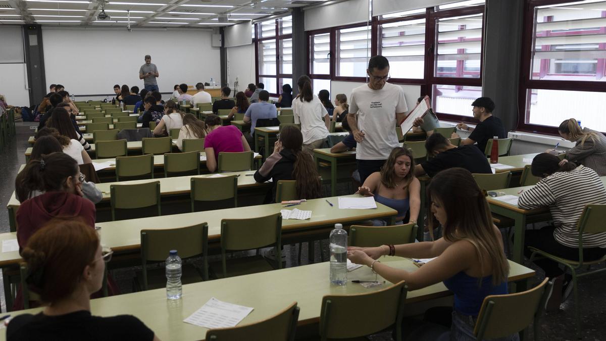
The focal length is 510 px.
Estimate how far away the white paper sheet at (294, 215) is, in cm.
355.5
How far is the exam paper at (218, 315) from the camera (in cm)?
208.4
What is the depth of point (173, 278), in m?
2.258
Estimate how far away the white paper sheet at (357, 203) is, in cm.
380.3
